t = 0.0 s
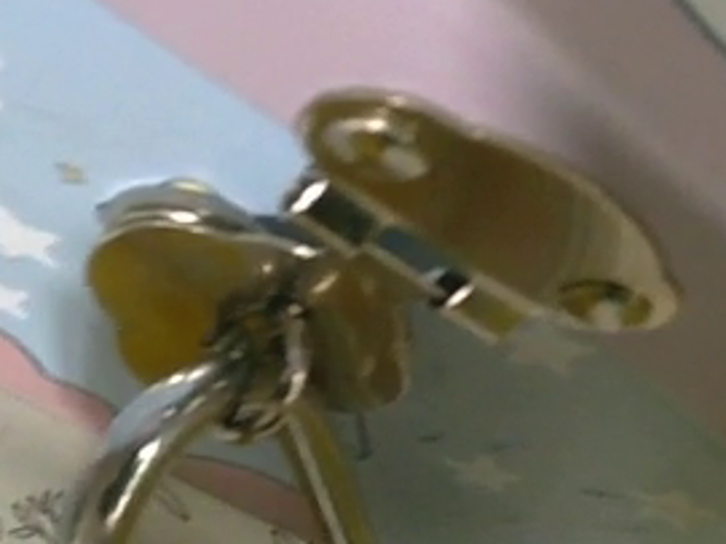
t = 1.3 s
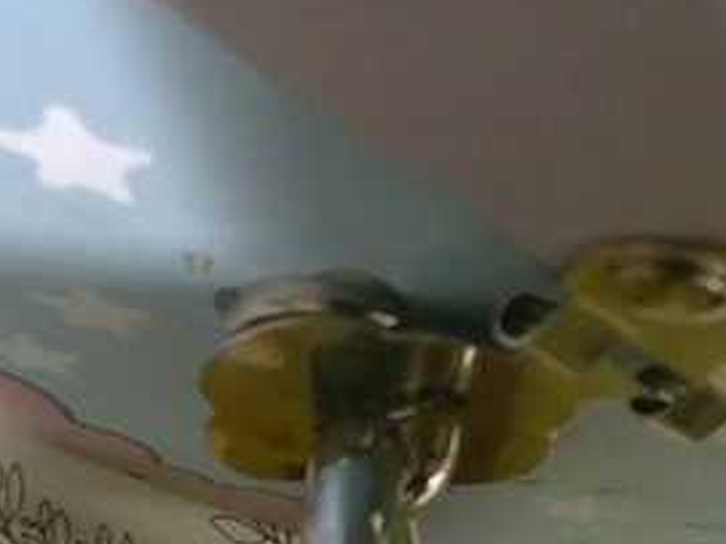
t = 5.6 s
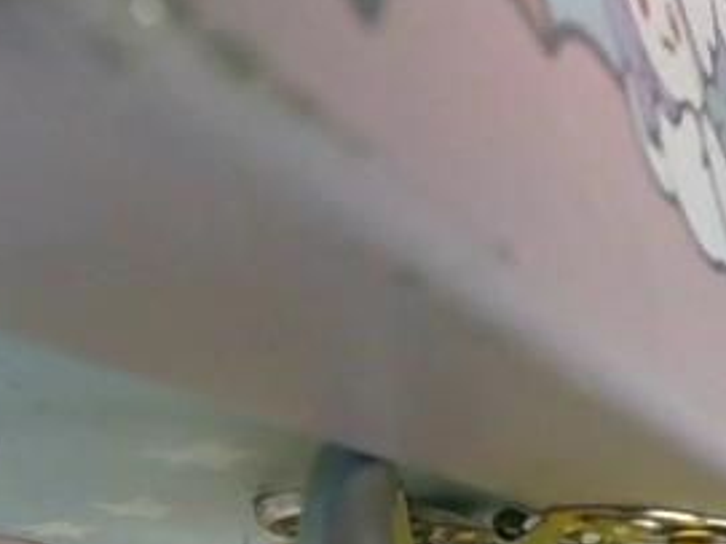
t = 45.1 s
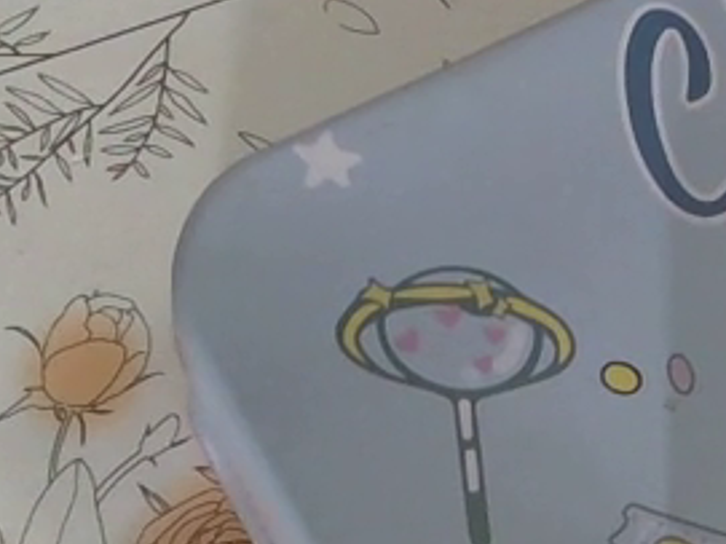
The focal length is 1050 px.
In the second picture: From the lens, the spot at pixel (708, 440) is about 6.9 cm away.
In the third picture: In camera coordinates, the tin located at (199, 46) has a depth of 3.2 cm.
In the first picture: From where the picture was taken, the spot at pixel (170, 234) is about 6.2 cm away.
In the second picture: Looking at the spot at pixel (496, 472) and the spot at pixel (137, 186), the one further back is the spot at pixel (496, 472).
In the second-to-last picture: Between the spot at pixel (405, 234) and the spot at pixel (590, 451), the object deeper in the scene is the spot at pixel (590, 451).
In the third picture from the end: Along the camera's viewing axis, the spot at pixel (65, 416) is 8.3 cm out.
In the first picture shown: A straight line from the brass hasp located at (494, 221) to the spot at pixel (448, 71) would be 0.9 cm long.
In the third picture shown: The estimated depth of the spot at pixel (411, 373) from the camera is 4.9 cm.
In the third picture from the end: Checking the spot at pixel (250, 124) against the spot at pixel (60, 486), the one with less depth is the spot at pixel (250, 124).
